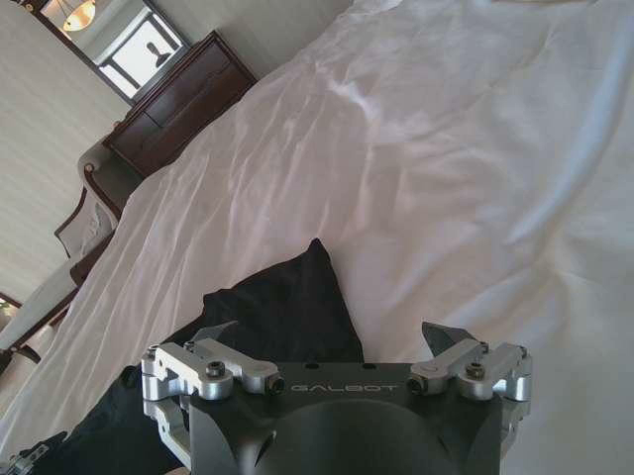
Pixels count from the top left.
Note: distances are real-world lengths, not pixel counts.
Determine the distance from the point at 584,244 to the point at 441,81. No need to be exact.
Answer: 12 in
Could you tell me how far apart the point at 54,304 and the point at 612,405 really are? No need to be exact.
Answer: 148 in
Compute the depth of the point at 441,81 in camera coordinates. No need to be exact.
Answer: 19 in
how far away is the point at 39,144 from the camera in this shot
No need to be exact.
Answer: 126 in
What's the z-distance of the point at 612,405 from the camera? No need to be exact.
Answer: 7 in
Roughly how far is the point at 484,189 from the point at 39,144 in the actual scene? No need to be exact.
Answer: 151 in
Please tell me the depth of the point at 484,189 as seen from the camera. No need to be exact.
Answer: 12 in
I wonder if the point at 584,244 is further away from the camera than the point at 54,304.
Answer: Nope
